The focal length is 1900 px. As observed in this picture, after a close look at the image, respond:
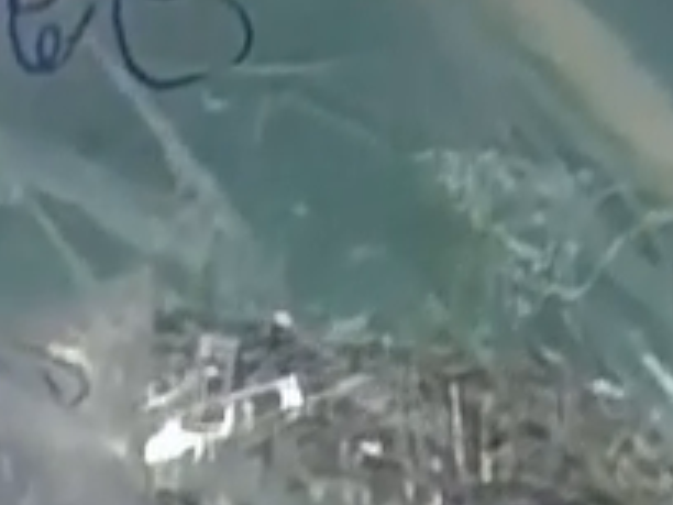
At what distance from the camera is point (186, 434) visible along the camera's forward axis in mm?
439

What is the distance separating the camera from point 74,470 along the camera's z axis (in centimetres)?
40.4

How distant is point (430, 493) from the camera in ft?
1.372

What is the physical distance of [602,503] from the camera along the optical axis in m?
0.427

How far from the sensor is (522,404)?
0.457 m

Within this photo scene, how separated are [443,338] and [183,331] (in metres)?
0.072

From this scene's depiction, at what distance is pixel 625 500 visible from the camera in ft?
1.407

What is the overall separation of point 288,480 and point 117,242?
9.4 centimetres

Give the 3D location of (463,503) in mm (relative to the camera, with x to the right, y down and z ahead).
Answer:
(28, 55, 418)

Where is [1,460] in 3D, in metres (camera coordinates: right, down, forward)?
(-0.070, 0.044, 0.406)

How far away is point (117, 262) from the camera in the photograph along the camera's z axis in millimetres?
479

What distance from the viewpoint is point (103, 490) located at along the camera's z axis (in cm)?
40.1

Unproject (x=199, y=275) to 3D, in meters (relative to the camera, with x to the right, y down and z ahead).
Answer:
(-0.035, 0.006, 0.496)

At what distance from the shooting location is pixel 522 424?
450mm
